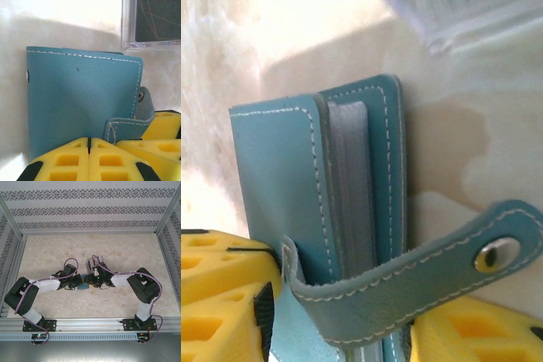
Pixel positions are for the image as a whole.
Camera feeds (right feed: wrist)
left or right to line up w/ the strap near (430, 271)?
Right
